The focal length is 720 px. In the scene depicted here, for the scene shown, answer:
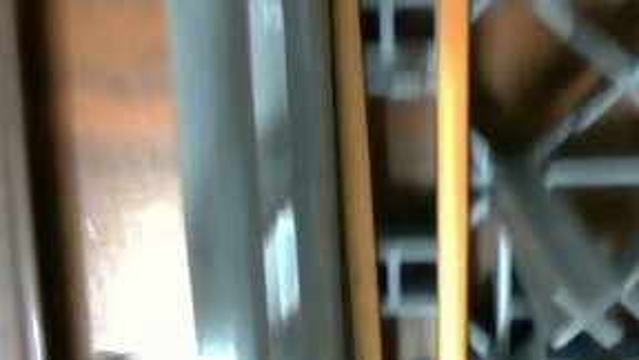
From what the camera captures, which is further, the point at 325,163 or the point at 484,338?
the point at 484,338

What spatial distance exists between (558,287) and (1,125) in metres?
0.160

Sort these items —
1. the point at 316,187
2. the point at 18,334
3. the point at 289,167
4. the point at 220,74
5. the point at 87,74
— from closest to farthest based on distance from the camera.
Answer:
the point at 220,74, the point at 289,167, the point at 316,187, the point at 87,74, the point at 18,334

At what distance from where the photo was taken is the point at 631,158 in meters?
0.181

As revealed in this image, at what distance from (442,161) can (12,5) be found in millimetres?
123

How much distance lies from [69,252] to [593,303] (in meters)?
0.157

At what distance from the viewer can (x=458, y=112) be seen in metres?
0.179

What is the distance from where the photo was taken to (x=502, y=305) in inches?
7.65

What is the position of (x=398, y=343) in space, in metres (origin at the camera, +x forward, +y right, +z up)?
(0.207, 0.023, -0.046)

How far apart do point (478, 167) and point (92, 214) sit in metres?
0.113

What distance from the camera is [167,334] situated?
8.79 inches

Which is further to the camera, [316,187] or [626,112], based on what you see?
[626,112]

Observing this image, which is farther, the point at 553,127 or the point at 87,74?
the point at 87,74

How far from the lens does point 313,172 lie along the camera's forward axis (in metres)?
0.153

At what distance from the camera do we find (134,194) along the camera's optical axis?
213mm

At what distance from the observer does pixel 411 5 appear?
176mm

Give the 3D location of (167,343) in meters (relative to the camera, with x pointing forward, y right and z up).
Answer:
(0.224, -0.046, -0.050)

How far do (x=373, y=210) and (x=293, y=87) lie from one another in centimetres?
6.3

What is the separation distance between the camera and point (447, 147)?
18.2 centimetres

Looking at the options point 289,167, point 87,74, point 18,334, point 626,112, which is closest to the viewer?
point 289,167

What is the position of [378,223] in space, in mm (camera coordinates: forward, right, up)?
(198, 16, -12)

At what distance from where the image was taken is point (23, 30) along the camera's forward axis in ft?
0.666

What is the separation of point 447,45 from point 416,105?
0.076 ft
